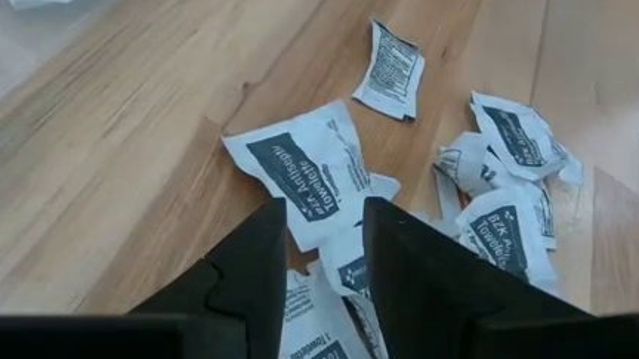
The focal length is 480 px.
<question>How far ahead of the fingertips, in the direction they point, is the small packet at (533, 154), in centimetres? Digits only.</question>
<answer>10.6</answer>
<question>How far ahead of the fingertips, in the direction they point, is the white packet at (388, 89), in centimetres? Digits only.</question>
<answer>10.9</answer>
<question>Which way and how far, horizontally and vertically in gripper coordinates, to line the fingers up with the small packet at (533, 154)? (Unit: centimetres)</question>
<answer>10.3 to the right, 2.6 down</answer>
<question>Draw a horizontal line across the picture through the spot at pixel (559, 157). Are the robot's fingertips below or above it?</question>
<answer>below</answer>
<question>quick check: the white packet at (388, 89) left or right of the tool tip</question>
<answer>right</answer>
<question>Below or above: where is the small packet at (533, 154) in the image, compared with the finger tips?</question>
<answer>above</answer>
